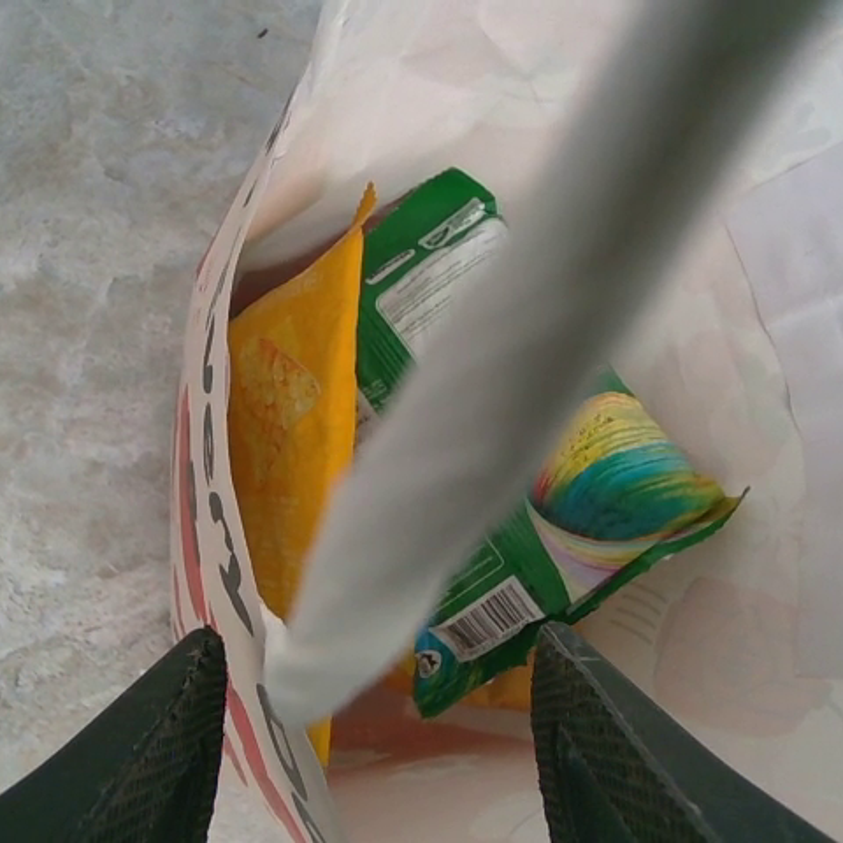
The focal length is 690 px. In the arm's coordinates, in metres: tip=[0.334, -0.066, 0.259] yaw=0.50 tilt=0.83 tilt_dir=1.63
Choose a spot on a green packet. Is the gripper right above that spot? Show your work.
Green packet: at (592, 501)
Spot straight below the gripper: (151, 620)
Error right in the image ≈ 0.112 m
Error up in the image ≈ 0.039 m
Image right, in the arm's axes = (cos(yaw), sin(yaw)) = (cos(0.50), sin(0.50)) = (0.878, 0.479)
Image up, in the arm's axes = (-sin(yaw), cos(yaw)) = (-0.479, 0.878)
Move = error right × image right + error up × image up = 0.112 × (0.878, 0.479) + 0.039 × (-0.479, 0.878) = (0.080, 0.088) m
Target = tip + move = (0.334, -0.066) + (0.080, 0.088) = (0.414, 0.022) m
Length of the move = √(0.080² + 0.088²) = 0.119 m
Lined up (within 0.02 m)? 0.119 ≥ 0.02, so no
